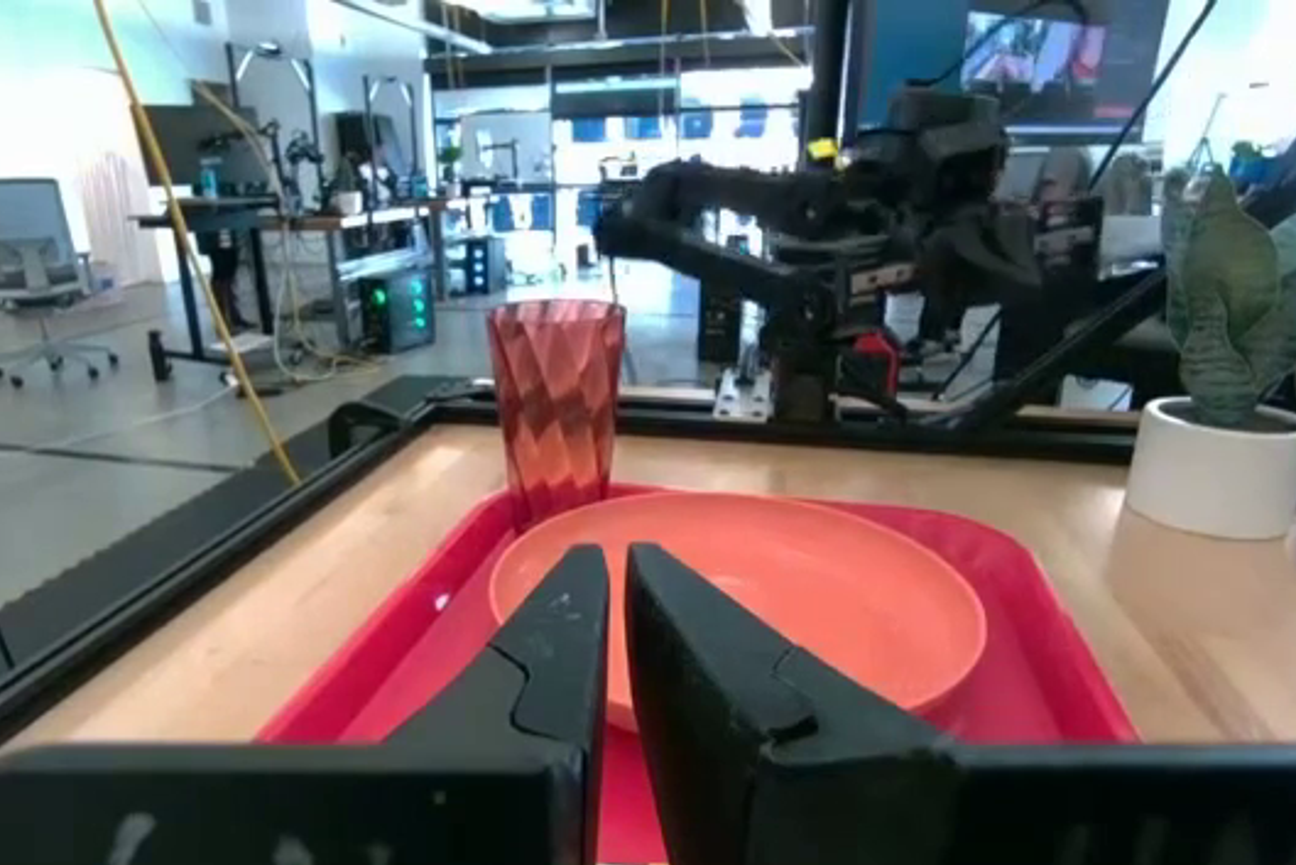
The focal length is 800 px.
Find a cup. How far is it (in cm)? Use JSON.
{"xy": [557, 339], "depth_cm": 48.3}
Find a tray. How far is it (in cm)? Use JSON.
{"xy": [1037, 697], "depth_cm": 37.1}
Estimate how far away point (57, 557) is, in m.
2.272
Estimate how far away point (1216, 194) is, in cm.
51.1
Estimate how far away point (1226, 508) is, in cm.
52.8
